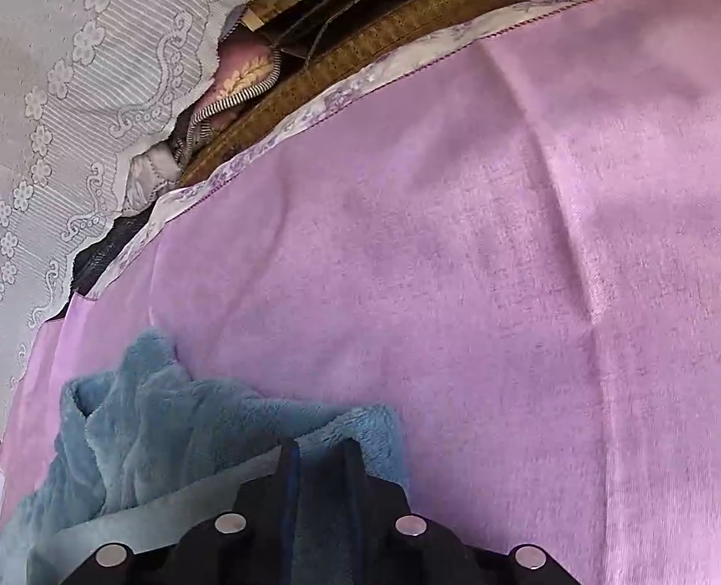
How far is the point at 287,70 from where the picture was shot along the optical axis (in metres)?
0.381

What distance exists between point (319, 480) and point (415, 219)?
3.57 inches

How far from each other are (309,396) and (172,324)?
0.443 feet

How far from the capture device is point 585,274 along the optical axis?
99 mm

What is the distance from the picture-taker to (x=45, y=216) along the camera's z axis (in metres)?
0.438

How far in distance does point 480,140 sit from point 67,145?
0.487 meters

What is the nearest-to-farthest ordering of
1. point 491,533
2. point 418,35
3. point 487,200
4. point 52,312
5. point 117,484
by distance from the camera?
1. point 491,533
2. point 487,200
3. point 117,484
4. point 418,35
5. point 52,312

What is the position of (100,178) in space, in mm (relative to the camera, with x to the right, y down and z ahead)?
(-325, -162, 405)

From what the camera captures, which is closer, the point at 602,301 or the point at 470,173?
the point at 602,301

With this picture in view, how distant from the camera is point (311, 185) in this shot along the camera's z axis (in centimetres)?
17.1

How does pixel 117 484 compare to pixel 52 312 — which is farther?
pixel 52 312

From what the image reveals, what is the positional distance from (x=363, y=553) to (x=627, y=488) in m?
0.065

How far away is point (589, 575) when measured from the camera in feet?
0.203

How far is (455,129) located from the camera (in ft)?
0.449

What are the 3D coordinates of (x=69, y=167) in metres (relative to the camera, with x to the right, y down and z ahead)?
(-0.372, -0.184, 0.390)

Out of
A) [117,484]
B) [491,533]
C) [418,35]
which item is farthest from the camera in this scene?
[418,35]

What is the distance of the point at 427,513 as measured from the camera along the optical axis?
0.095 metres

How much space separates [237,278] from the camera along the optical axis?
7.57 inches

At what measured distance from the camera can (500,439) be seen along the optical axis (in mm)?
95

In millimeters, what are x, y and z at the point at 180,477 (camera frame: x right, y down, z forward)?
(-80, 80, 145)

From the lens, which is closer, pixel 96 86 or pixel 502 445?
pixel 502 445

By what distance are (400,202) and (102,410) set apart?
0.219 m

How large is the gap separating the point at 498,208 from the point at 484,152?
22 mm
